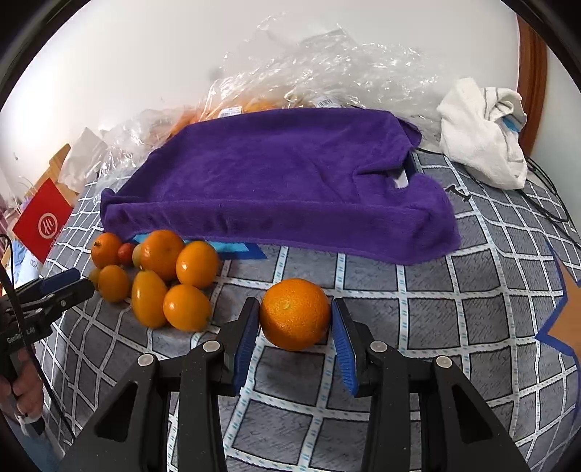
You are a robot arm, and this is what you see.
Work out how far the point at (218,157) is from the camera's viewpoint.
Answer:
roughly 27.3 centimetres
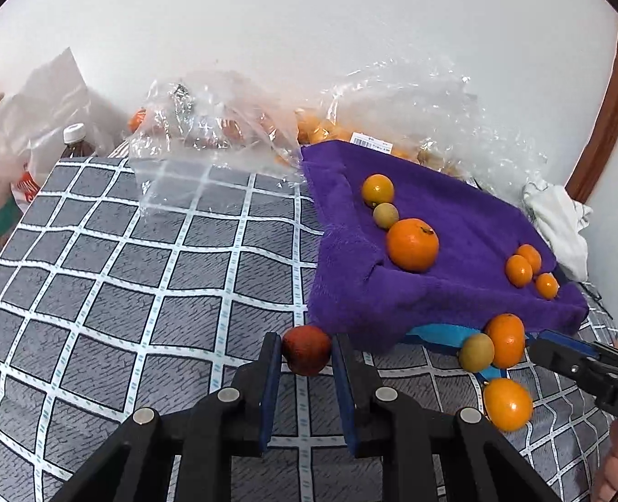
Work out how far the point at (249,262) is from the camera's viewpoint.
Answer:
roughly 17.9 centimetres
